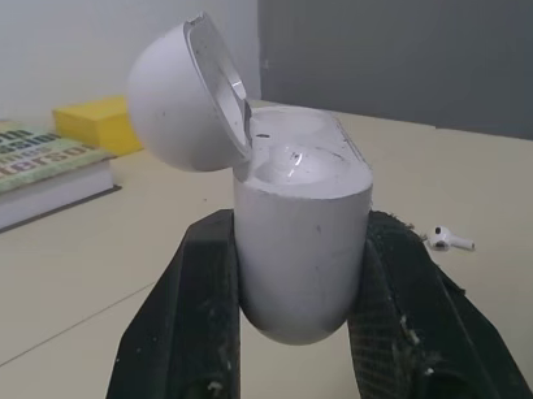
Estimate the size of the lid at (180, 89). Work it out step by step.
Physical span ≈ 2.0 cm
Opposite edges: (158, 37), (215, 170)
Apparent span = √((215 - 158)² + (170 - 37)²) = 145 px
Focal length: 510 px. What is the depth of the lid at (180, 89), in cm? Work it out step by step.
Depth = focal length · physical span / apparent span = 510 · 2.0 / 145 = 7.0 cm
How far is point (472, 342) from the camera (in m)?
0.063
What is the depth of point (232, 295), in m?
0.067
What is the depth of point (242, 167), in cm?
7.5
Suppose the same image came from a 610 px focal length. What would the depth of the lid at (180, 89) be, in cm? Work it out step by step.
Depth = focal length · physical span / apparent span = 610 · 2.0 / 145 = 8.4 cm
